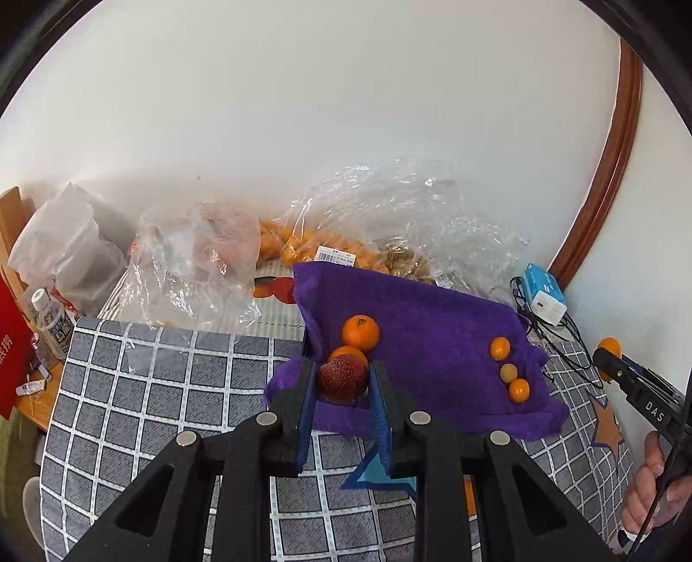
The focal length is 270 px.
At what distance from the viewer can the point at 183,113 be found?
290mm

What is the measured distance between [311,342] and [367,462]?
130 mm

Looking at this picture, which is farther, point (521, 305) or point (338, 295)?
point (521, 305)

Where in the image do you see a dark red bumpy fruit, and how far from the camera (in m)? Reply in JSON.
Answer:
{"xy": [342, 376], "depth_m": 0.107}

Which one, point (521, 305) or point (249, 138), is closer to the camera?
point (249, 138)

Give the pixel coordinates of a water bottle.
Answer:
[52,320]

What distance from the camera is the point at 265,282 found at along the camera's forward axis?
356mm

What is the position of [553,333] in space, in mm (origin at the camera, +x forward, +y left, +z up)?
(427, -446, -70)

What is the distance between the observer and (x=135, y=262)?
239 millimetres

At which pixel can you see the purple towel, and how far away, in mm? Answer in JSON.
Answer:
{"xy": [433, 320], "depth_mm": 366}

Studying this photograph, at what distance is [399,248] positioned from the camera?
42.5 cm

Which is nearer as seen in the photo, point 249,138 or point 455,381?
point 455,381

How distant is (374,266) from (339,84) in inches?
11.57

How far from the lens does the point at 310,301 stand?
0.290 metres

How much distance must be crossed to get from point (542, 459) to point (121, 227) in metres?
0.805

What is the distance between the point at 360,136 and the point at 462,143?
18.5 centimetres

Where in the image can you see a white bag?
[65,247]

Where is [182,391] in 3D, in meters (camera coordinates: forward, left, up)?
(0.211, 0.152, -0.087)

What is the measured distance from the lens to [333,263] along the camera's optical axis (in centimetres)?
35.6

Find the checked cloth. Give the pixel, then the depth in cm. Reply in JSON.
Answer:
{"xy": [164, 389], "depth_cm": 20.5}

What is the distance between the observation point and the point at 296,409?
78 mm

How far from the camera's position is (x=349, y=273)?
354 millimetres
